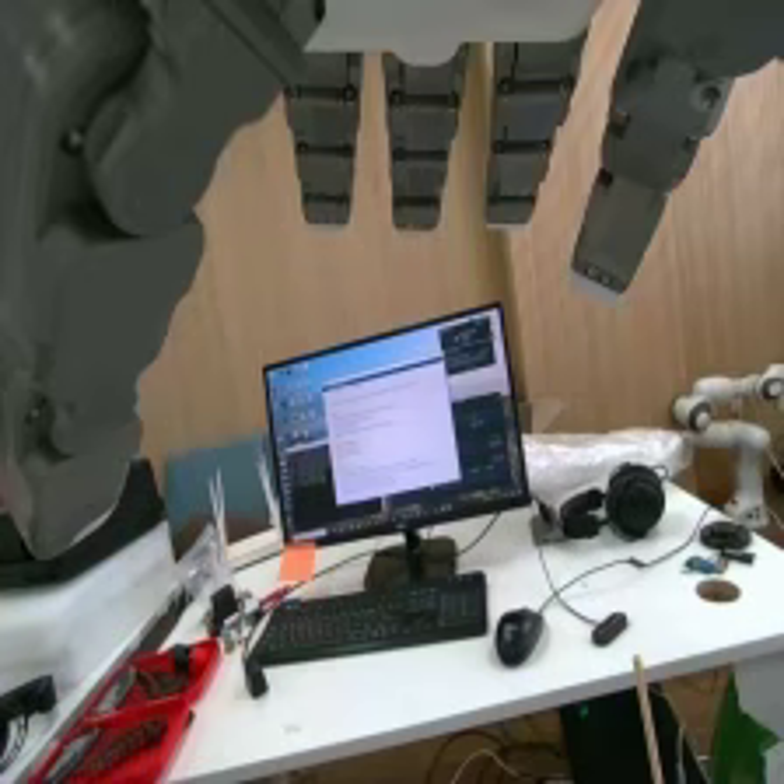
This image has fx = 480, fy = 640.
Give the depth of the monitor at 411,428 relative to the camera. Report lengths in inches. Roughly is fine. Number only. 40
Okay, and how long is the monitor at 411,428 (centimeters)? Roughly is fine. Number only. 53
